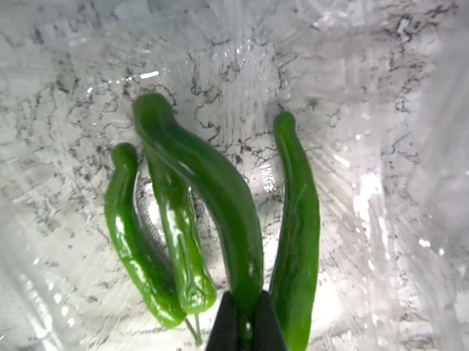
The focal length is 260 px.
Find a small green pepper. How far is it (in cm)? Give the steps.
Pixel: (143, 260)
Edges: (111, 154), (163, 325)
Size in the image = sqrt((163 - 111)**2 + (325 - 154)**2) = 179 px
Real size ~ 9.0 cm
Depth = focal length * real size / size in the image = 260 * 9.0 / 179 = 13.1 cm
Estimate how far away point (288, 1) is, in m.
0.112
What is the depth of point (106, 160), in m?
0.132
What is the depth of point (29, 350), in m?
0.172
